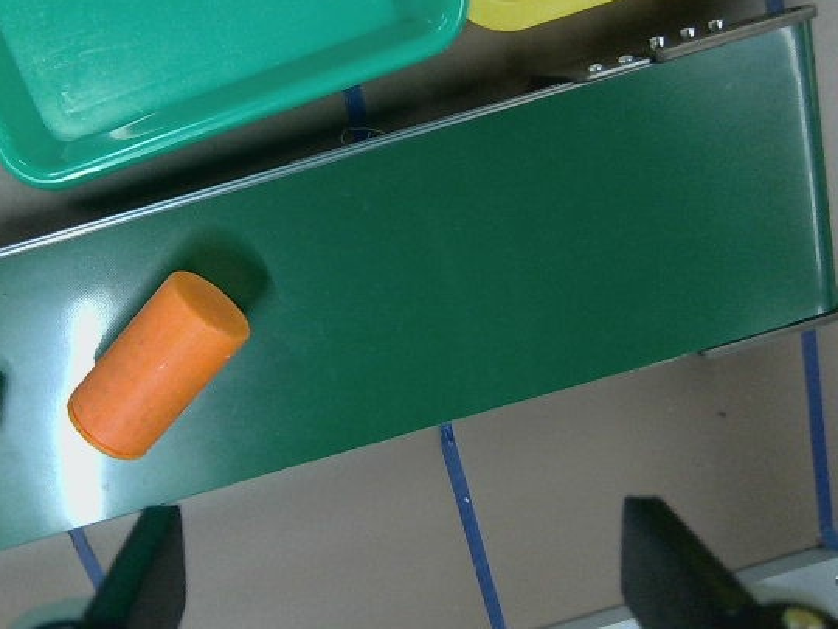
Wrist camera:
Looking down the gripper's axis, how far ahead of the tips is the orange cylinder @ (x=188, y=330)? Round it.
16 cm
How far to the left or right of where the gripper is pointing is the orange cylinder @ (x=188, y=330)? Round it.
left: 8 cm
